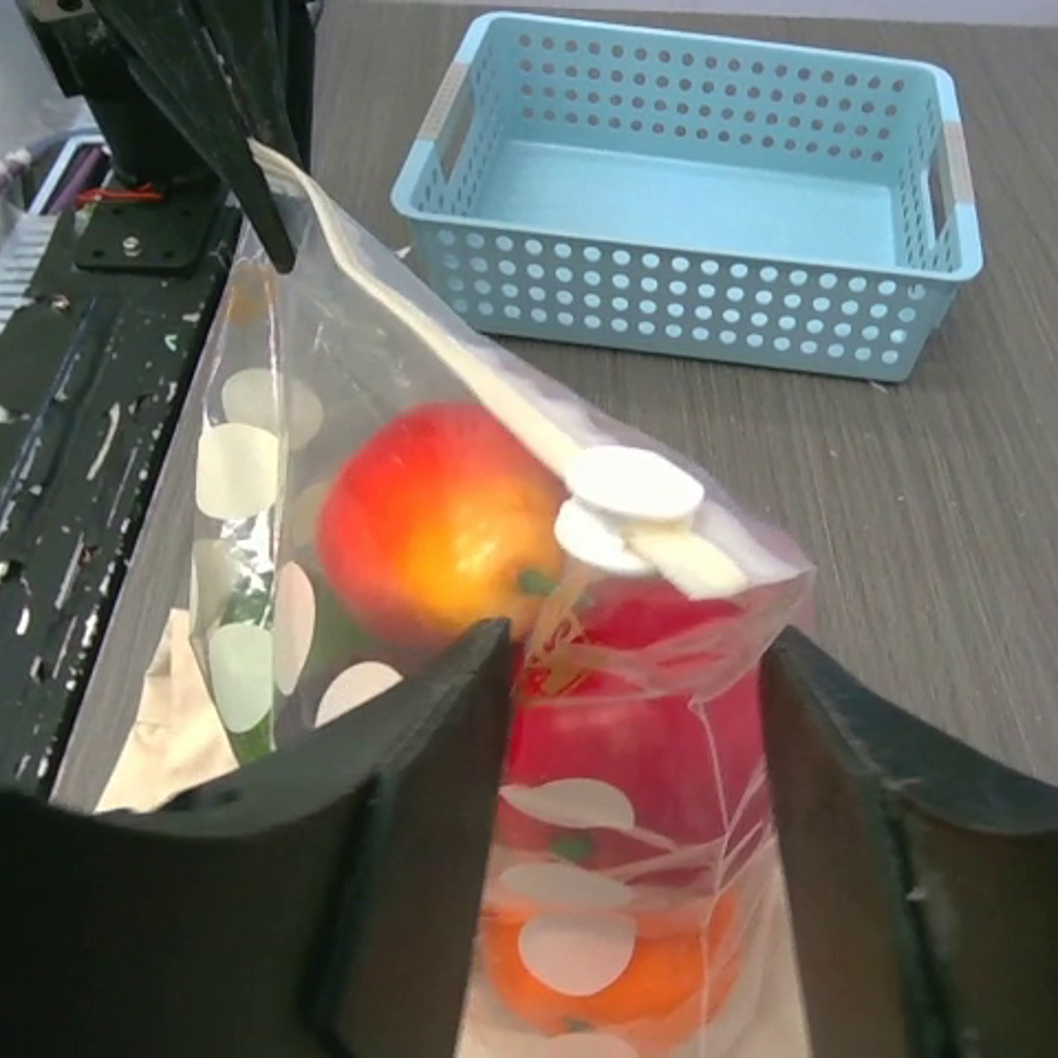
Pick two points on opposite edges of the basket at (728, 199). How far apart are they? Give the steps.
True size ~ 29.5 cm
Opposite edges: (405, 161), (976, 230)
Size in the image = sqrt((976 - 405)**2 + (230 - 161)**2) = 575 px
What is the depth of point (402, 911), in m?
0.077
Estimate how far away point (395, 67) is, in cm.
65.1
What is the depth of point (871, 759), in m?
0.086
